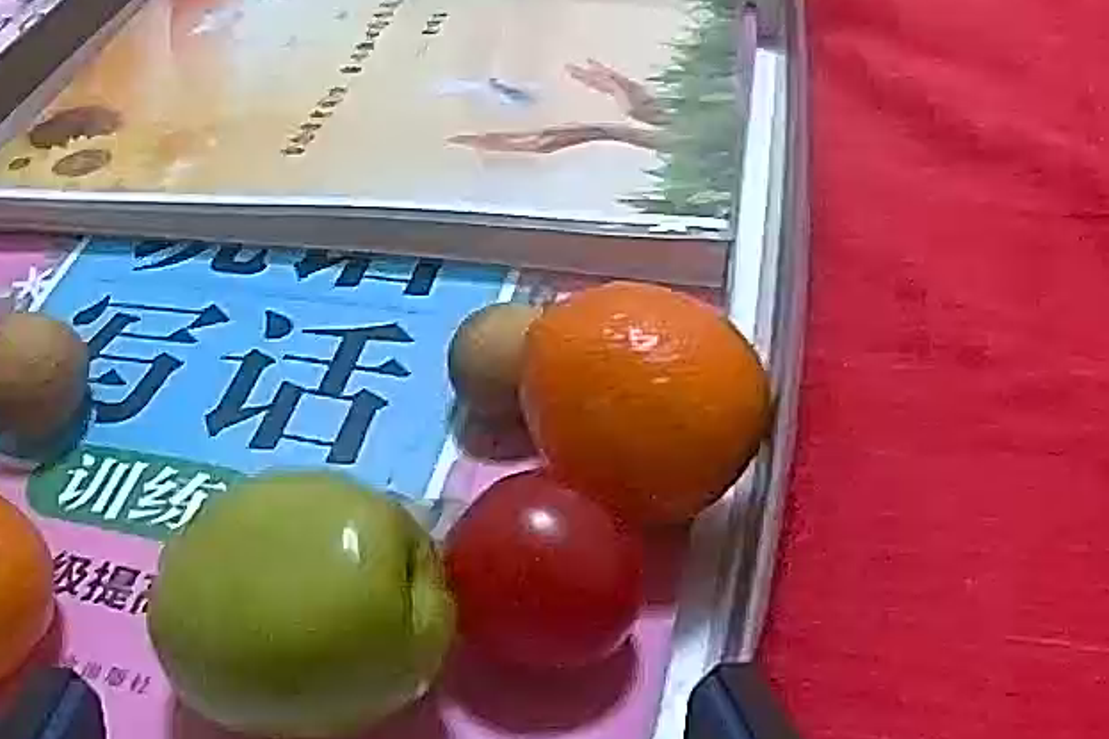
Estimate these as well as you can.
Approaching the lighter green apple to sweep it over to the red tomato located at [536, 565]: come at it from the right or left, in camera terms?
left

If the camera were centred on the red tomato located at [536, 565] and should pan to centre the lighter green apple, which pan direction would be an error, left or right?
right

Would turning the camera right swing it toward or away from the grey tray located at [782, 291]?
toward

